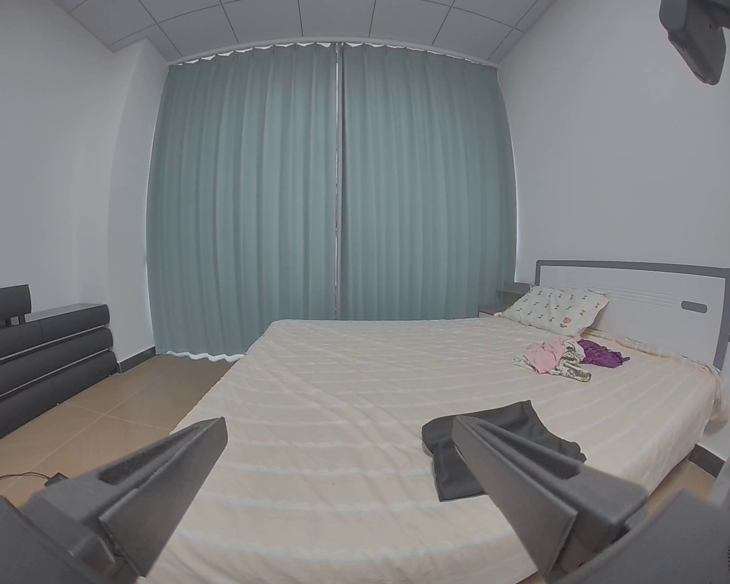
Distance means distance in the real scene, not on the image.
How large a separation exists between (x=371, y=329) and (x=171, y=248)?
1.781 m

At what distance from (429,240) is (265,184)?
1.397 metres

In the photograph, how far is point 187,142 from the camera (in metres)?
1.619

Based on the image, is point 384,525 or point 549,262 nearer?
point 384,525

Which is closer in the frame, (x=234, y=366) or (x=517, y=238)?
(x=234, y=366)

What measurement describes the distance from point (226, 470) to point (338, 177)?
6.406ft

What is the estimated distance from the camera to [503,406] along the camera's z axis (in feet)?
1.815

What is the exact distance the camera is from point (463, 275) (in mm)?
2093

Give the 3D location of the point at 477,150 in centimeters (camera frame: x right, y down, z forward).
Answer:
(103.2, -126.7, 199.1)

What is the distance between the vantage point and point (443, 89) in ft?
6.200

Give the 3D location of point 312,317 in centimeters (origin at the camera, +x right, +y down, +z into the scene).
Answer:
(-41.5, 20.5, 193.6)

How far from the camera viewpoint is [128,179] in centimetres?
134.3

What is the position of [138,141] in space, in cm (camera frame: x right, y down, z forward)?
(-185.0, -130.4, 136.5)

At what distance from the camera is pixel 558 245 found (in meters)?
1.619

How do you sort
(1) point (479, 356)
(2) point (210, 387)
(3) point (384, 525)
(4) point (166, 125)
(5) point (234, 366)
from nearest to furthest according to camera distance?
1. (3) point (384, 525)
2. (5) point (234, 366)
3. (1) point (479, 356)
4. (2) point (210, 387)
5. (4) point (166, 125)

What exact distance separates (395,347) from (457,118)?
6.982ft

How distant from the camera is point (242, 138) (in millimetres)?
1702

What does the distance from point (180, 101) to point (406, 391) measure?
2841 mm

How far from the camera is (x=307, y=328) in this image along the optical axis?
1.410 meters

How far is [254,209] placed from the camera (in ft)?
5.879

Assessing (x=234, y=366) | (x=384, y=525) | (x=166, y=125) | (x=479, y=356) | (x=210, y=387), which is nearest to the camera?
(x=384, y=525)

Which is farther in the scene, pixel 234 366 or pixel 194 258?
pixel 194 258

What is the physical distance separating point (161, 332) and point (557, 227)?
3.371 m
